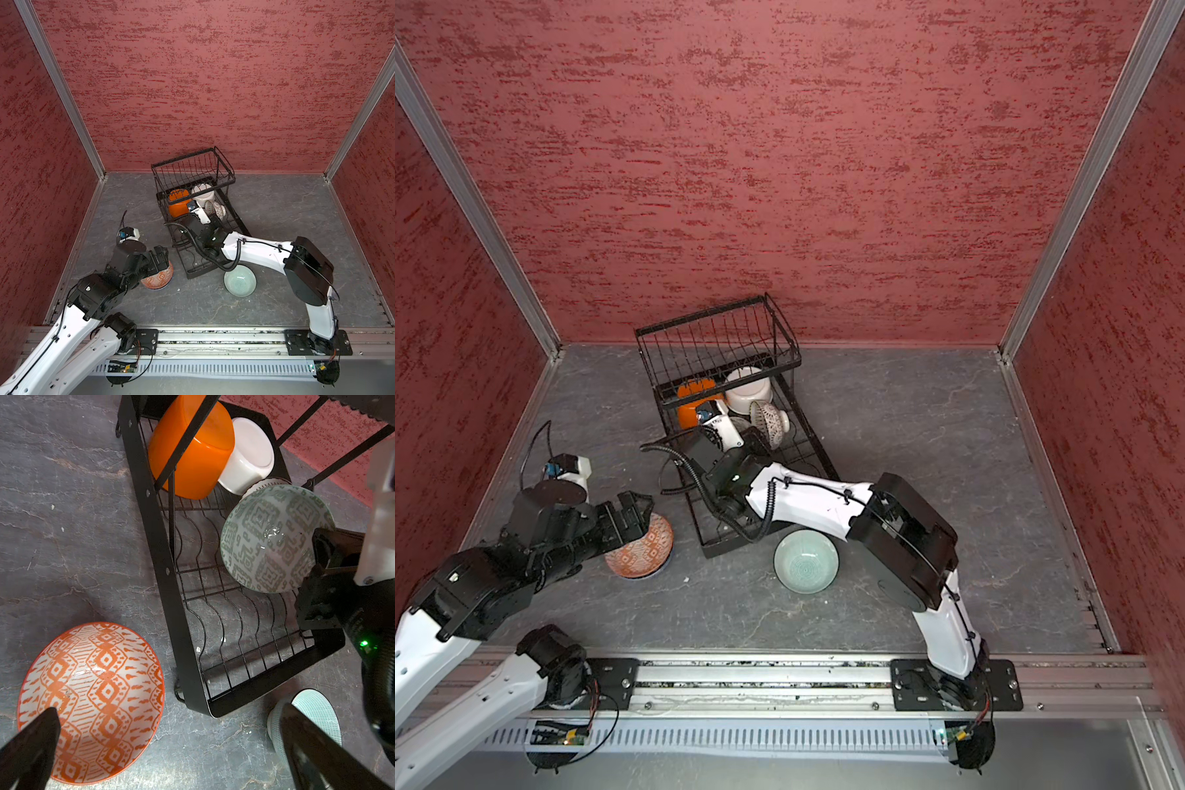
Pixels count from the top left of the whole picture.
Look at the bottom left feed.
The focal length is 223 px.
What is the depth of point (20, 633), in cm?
23.3
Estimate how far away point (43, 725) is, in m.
0.084
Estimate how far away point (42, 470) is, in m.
0.282
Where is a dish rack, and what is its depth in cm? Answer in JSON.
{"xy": [156, 538], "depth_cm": 26.9}
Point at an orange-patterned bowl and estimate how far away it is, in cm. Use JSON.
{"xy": [92, 703], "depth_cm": 22.4}
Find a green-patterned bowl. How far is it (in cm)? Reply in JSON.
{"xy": [266, 538], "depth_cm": 29.5}
